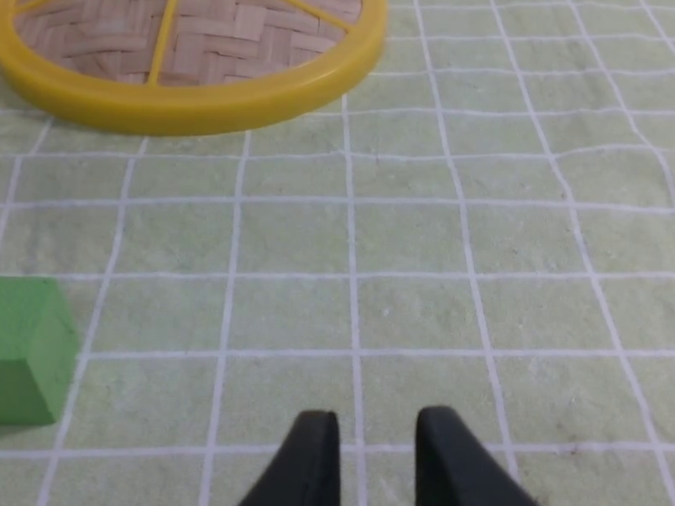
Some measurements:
Between pixel (629, 200) and pixel (130, 294), the one that comes first in depth is pixel (130, 294).
In this image, the depth of pixel (170, 276) is roughly 29.7 cm.
Of pixel (375, 257) and pixel (370, 105), the more distant from the viewpoint is pixel (370, 105).
The z-distance from the camera to pixel (86, 149) is 35.6 cm.
Going straight from pixel (130, 294) to pixel (170, 276) covers 1.7 cm.
The camera sees pixel (287, 184) at a depth of 34.0 cm.
The distance of pixel (629, 200) from pixel (86, 149) is about 24.6 cm.
